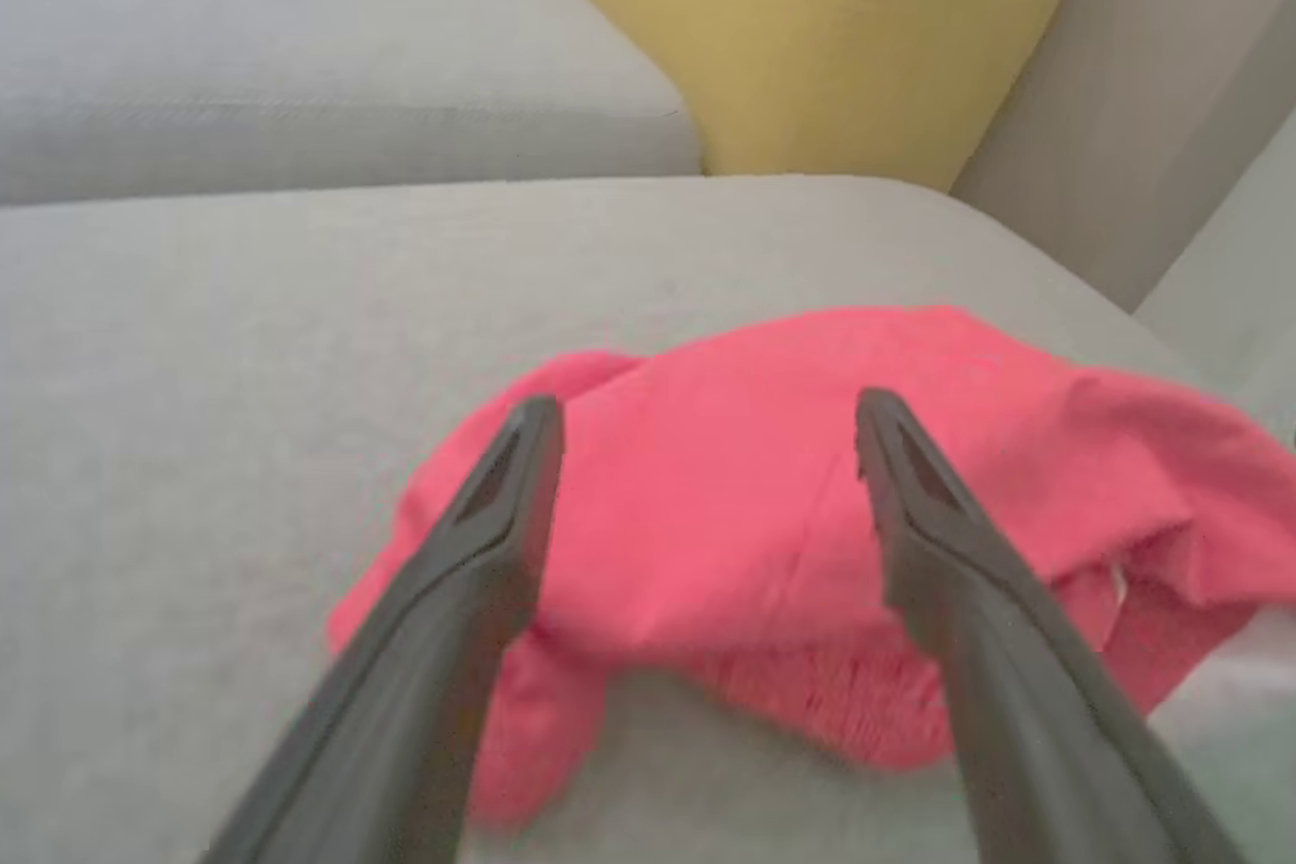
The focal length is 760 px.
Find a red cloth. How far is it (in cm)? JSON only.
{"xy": [714, 578], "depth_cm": 16.5}
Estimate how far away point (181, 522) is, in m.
0.202
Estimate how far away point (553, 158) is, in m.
0.616
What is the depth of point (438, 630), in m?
0.071
